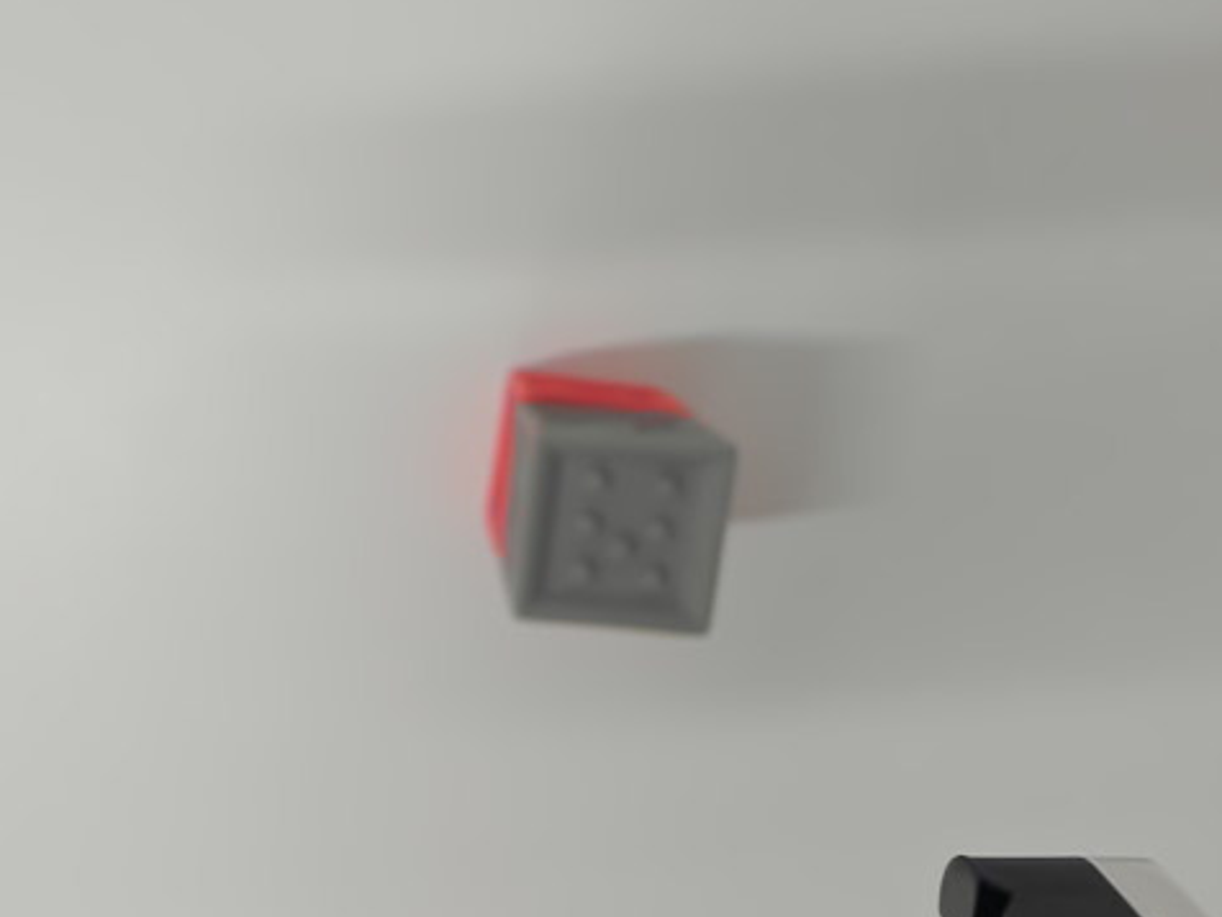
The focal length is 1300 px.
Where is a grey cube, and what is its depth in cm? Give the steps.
Location: (619, 497)
Edges: (510, 508), (724, 527)
Apparent size = sqrt((724 - 510)^2 + (527 - 508)^2) = 215 px
Actual size: about 5.9 cm
Depth = focal length * actual size / apparent size = 1300 * 5.9 / 215 = 35.7 cm
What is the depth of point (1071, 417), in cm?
45.8
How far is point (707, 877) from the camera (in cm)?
49.3
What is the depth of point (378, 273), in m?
0.440
